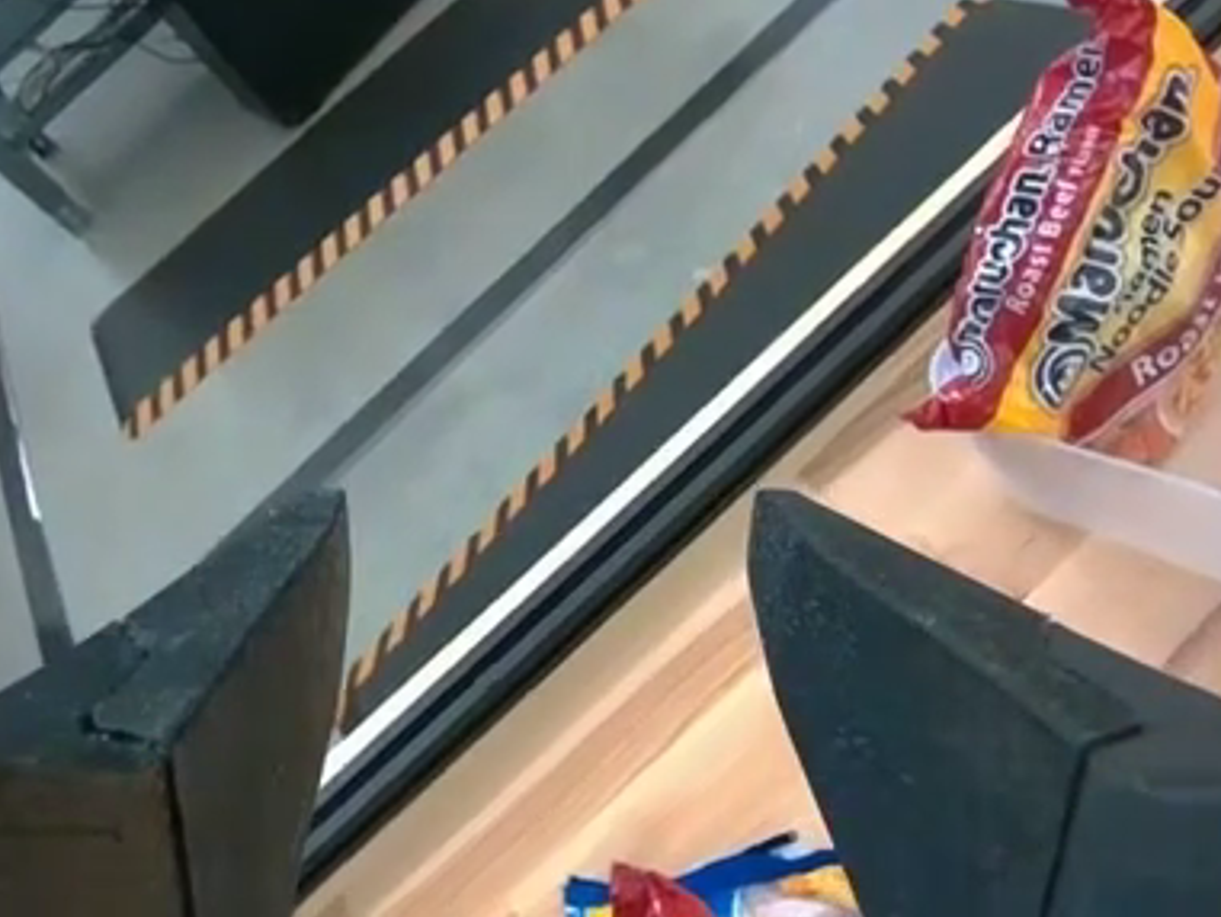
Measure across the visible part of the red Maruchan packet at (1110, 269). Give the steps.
Actual size: about 10.9 cm
Opposite edges: (1042, 435), (1201, 49)
Size in pixels = sqrt((1201 - 1042)^2 + (435 - 49)^2) = 417 px
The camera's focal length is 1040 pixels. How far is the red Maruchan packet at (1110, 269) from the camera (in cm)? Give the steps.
Distance = focal length * actual size / size in pixels = 1040 * 10.9 / 417 = 27.2 cm
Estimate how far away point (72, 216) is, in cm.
282.2
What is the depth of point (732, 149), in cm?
168.6
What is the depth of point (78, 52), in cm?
289.0
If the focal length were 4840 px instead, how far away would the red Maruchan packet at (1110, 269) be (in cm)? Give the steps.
Distance = focal length * actual size / size in pixels = 4840 * 10.9 / 417 = 126.5 cm
